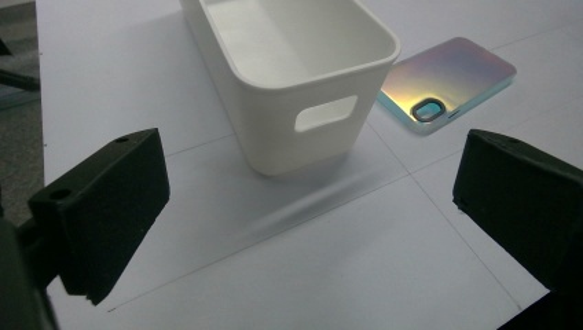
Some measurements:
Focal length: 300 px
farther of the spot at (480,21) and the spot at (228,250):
the spot at (480,21)
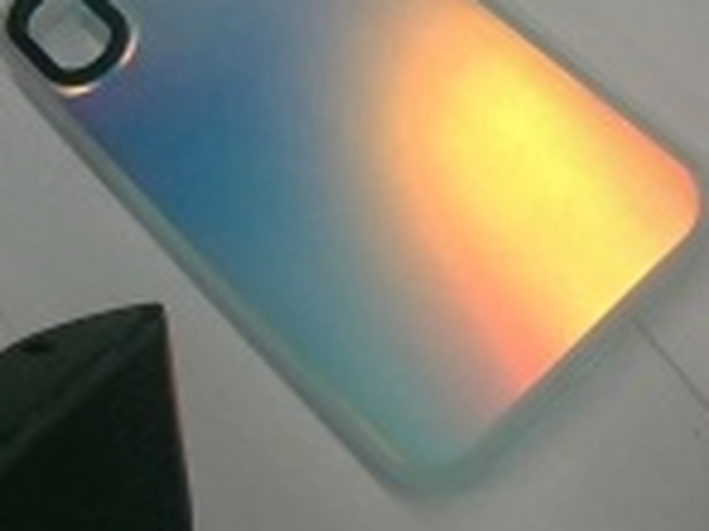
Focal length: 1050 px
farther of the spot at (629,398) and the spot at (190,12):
the spot at (190,12)
